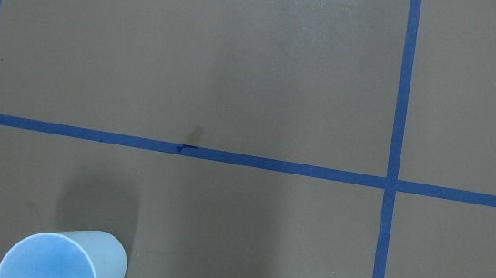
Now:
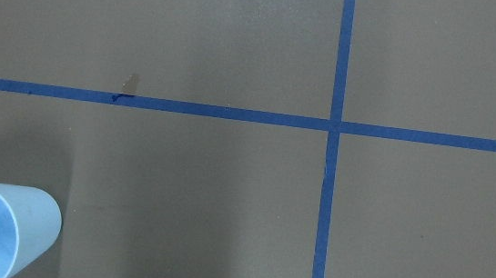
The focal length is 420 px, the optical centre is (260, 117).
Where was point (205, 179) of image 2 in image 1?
[262, 231]
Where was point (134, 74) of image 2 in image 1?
[198, 126]
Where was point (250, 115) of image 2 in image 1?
[308, 170]
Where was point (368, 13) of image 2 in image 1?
[426, 73]
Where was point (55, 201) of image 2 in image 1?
[121, 244]
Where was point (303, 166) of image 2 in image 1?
[358, 223]
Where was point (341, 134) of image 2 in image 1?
[397, 193]
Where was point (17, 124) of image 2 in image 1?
[89, 170]
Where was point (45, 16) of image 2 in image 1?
[117, 70]
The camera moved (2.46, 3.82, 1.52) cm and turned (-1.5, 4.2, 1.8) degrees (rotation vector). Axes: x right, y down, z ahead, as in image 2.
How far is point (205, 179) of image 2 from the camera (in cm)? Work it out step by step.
Match in image 1: (262, 231)
Lens distortion: small
Without the rotation = (262, 231) rotated by (1.5, -4.2, -1.8) degrees = (235, 220)
Disparity in y = 220 − 179 = 41 px
Pixels from centre = 220 − 117 = 103 px
Depth = (focal length × move down − pixels from centre × move ahead) ÷ disparity = (420 × 3.82 − 103 × 1.52) ÷ 41 = (1604.4 − 156.56) ÷ 41 = 1447.84 ÷ 41 = 35.3 cm
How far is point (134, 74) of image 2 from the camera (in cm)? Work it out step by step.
Match in image 1: (198, 126)
Lens distortion: small
Without the rotation = (198, 126) rotated by (1.5, -4.2, -1.8) degrees = (166, 118)
Disparity in y = 118 − 74 = 44 px
Pixels from centre = 118 − 117 = 1 px
Depth = (focal length × move down − pixels from centre × move ahead) ÷ disparity = (420 × 3.82 − 1 × 1.52) ÷ 44 = (1604.4 − 1.52) ÷ 44 = 1602.88 ÷ 44 = 36.4 cm
